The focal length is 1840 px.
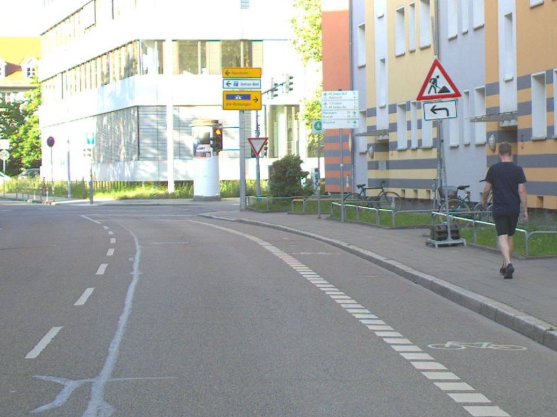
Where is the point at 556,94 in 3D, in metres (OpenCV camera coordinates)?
(5.82, -2.38, 38.49)

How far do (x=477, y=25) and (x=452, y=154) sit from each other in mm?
4388

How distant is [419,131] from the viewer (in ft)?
179

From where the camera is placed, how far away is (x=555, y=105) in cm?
3848

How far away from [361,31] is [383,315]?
5333 cm

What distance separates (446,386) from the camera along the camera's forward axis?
13475mm

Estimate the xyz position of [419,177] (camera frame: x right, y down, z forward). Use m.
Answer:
(4.11, -0.89, 53.85)

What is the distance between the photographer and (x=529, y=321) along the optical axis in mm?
18539

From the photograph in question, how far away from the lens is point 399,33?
56559 mm

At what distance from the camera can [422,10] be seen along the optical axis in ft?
174

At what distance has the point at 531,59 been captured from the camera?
4003cm

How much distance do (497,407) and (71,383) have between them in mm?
3238

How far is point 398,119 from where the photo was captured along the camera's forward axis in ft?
187

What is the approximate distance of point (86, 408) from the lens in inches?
478

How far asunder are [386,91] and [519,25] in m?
17.0

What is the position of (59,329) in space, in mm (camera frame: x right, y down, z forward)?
(-2156, 1187, 18209)

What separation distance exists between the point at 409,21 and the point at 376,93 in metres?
5.65
